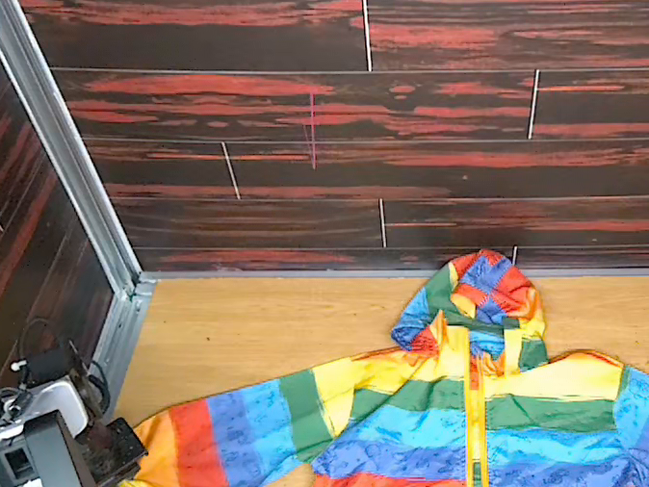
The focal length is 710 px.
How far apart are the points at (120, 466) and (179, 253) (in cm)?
46.5
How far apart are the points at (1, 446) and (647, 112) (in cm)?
87.6
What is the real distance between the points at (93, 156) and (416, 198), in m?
0.50
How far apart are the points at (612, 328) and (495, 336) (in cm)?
20.1
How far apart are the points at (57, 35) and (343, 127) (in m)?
0.39
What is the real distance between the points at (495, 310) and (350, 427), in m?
0.31
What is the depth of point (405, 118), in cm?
100.5
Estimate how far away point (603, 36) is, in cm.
91.4
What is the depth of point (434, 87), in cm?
96.7
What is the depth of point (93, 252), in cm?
117.9
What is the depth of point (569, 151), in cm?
105.6
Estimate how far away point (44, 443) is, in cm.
54.5
